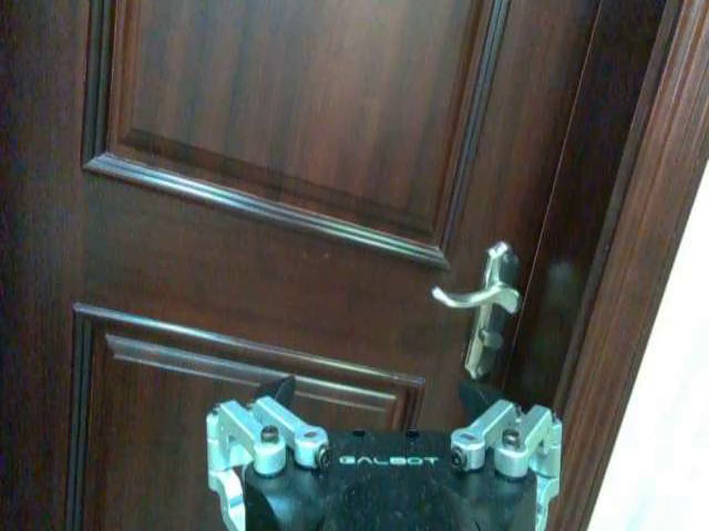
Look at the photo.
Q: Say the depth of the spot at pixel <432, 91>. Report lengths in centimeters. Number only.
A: 45
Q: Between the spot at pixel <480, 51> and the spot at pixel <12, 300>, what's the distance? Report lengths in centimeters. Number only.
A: 62
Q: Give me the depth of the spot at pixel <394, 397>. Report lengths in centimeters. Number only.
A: 52
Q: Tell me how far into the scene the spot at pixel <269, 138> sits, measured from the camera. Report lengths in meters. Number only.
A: 0.44
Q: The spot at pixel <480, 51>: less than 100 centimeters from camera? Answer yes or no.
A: Yes
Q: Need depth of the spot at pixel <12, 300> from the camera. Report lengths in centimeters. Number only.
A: 44
